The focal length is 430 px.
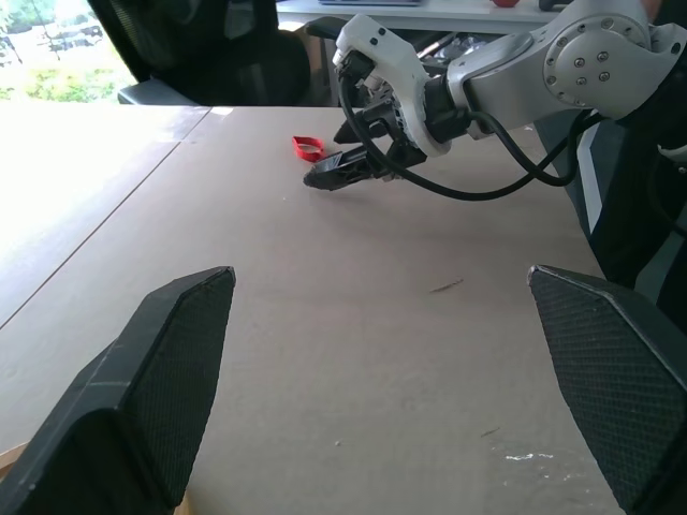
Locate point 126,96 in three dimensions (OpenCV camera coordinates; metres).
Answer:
(-0.429, -0.319, 0.823)

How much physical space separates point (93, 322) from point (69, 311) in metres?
0.024

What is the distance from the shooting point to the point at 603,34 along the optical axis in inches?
9.09

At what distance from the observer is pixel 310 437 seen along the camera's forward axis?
207 millimetres

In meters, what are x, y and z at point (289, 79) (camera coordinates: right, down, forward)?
(-0.125, -0.405, 0.956)

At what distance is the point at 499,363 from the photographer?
0.232 metres

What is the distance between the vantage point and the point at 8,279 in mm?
313

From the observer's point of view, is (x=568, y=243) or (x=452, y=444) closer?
(x=452, y=444)

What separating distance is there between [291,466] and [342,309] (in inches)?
3.96

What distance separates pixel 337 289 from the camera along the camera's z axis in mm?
283

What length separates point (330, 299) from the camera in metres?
0.276

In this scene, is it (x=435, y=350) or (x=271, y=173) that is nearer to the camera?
(x=435, y=350)

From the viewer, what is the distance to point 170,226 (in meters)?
0.355

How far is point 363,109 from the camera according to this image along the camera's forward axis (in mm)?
317

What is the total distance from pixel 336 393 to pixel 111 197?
12.01 inches

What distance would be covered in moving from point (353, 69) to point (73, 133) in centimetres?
41.6

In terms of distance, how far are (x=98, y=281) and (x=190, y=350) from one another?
27.8 cm

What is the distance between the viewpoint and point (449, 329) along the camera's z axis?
251 mm

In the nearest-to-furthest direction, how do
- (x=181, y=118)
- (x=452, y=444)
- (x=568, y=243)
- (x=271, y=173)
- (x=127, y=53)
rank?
(x=452, y=444)
(x=568, y=243)
(x=271, y=173)
(x=181, y=118)
(x=127, y=53)

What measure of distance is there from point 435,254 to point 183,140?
339 millimetres

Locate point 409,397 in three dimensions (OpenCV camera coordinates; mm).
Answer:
(34, 73, 219)

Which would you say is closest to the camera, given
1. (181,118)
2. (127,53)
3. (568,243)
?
(568,243)

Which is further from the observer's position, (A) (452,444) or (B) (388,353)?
(B) (388,353)
